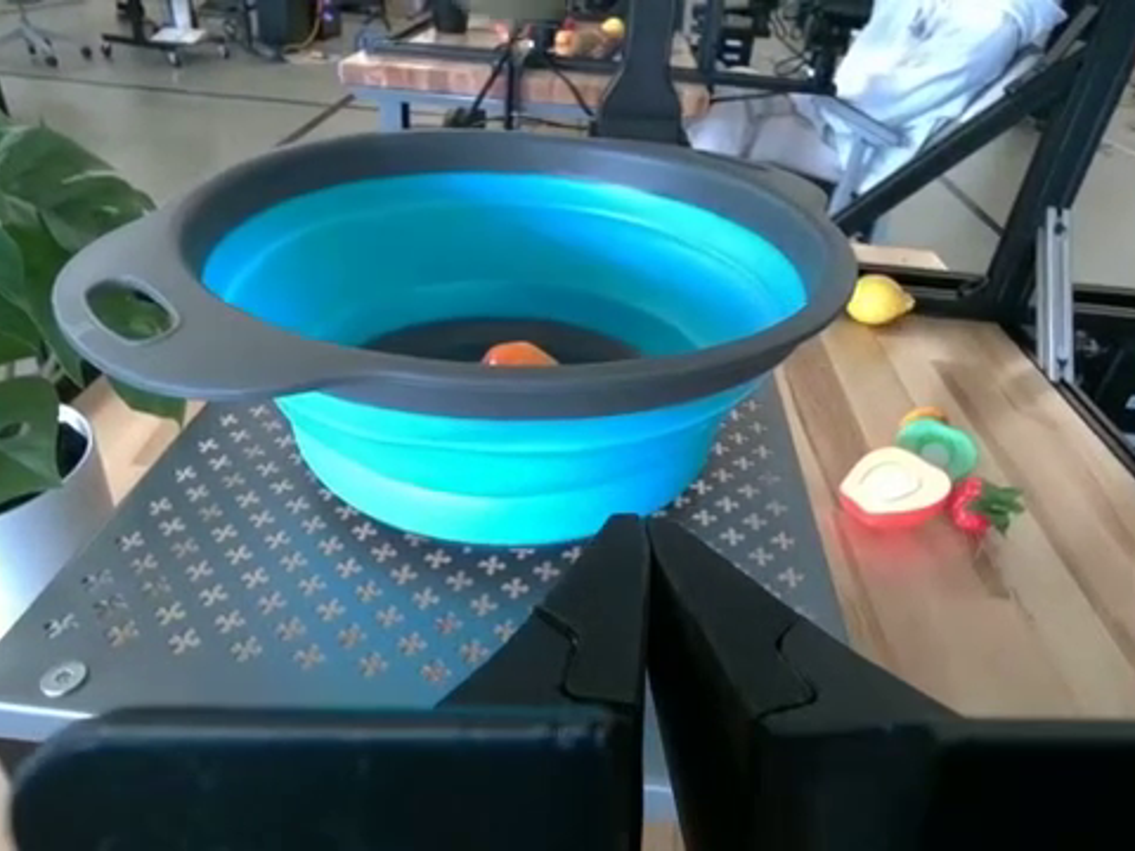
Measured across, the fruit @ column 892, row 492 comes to 5 centimetres.
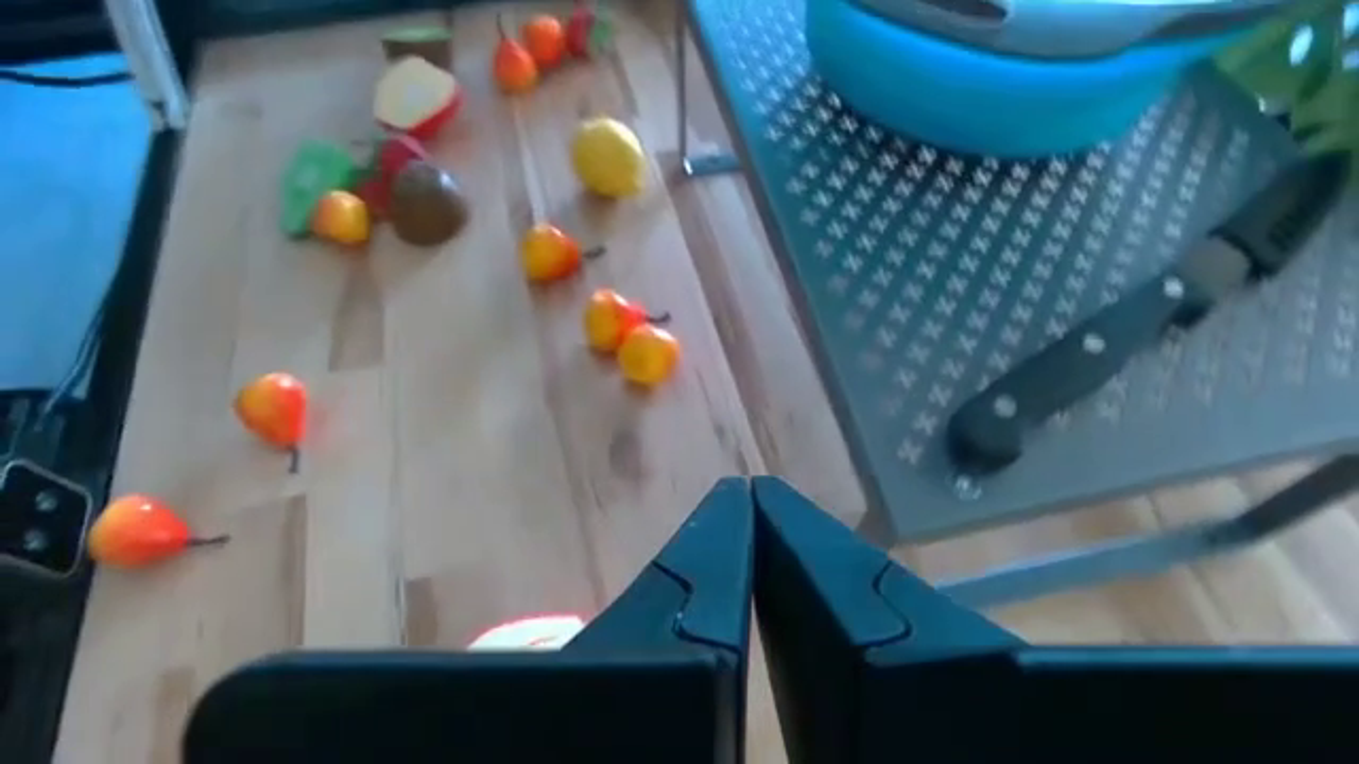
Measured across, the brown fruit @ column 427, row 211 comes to 4 centimetres.
